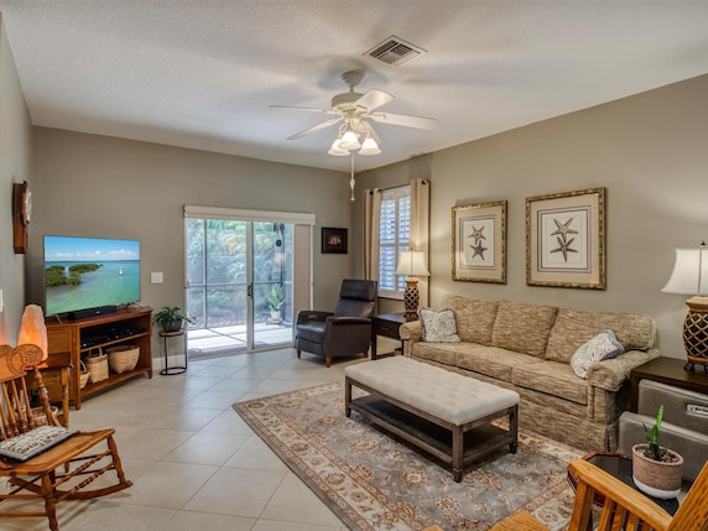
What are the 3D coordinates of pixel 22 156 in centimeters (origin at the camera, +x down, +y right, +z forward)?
(-91, -275, 338)

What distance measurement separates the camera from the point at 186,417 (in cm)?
347

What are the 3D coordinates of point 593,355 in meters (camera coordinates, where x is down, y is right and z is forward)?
(0.69, 1.82, 2.96)

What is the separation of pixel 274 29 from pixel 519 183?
2929 mm

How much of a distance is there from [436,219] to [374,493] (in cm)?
357

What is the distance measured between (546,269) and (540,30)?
90.9 inches

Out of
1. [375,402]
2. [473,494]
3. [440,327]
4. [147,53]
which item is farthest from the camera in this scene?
[440,327]

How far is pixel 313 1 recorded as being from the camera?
2.13m

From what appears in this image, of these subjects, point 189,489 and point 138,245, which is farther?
point 138,245

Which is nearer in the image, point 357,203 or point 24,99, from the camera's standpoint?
point 24,99

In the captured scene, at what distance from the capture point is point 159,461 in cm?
273

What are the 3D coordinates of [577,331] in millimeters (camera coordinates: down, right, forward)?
(580, 1976, 3446)

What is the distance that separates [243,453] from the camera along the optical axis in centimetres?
284

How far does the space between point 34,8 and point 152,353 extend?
3.73 metres

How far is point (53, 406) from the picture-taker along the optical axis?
3327 millimetres

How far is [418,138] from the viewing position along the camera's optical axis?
15.1ft

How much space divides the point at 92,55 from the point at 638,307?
4.59 m

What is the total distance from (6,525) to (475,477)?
102 inches

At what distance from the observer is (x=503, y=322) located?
13.2 ft

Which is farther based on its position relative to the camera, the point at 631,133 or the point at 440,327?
the point at 440,327

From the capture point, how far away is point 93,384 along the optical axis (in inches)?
156

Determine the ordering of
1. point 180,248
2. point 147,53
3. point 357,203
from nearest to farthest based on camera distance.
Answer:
point 147,53
point 180,248
point 357,203

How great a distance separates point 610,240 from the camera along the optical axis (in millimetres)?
3457
